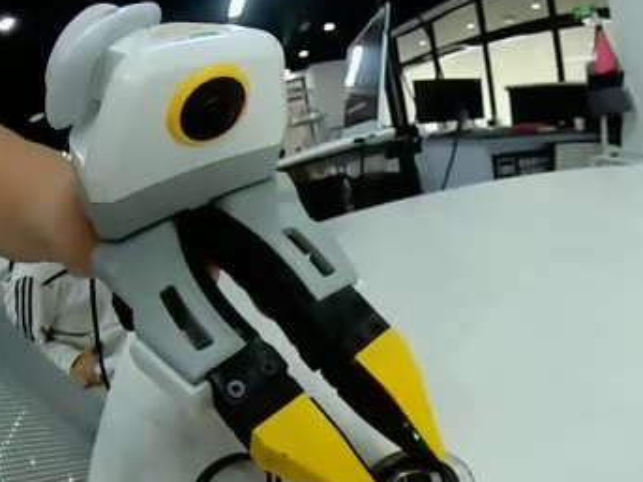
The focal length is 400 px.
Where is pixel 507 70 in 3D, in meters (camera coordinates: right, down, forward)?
(1.503, -1.639, 3.079)

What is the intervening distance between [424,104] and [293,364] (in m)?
2.28

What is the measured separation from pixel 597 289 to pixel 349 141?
0.46 m

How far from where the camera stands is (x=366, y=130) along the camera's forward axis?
70.0 centimetres

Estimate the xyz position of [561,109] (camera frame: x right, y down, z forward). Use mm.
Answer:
(1482, -980, 2207)

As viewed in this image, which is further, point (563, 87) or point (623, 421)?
point (563, 87)

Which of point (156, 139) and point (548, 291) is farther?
point (548, 291)

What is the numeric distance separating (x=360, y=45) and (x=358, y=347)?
2.521 feet

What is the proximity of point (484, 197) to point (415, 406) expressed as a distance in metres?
0.50

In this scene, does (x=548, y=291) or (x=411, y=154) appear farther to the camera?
(x=411, y=154)

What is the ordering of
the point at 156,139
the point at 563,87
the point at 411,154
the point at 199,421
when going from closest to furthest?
the point at 156,139, the point at 199,421, the point at 411,154, the point at 563,87

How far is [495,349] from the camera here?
0.652ft

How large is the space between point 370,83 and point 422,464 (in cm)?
68.0

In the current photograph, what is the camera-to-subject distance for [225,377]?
0.356ft

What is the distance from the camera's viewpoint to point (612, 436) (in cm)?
11.7

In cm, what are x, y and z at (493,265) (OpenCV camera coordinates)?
(14.4, 1.7, 31.3)

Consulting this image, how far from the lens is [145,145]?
9.8cm

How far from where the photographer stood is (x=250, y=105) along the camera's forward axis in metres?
0.12

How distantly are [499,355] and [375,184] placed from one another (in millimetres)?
2103

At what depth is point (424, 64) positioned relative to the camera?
4.06 metres

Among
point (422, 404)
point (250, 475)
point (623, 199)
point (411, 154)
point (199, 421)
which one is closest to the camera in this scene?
point (422, 404)

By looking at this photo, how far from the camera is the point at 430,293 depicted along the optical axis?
286 mm

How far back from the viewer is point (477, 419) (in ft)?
0.50
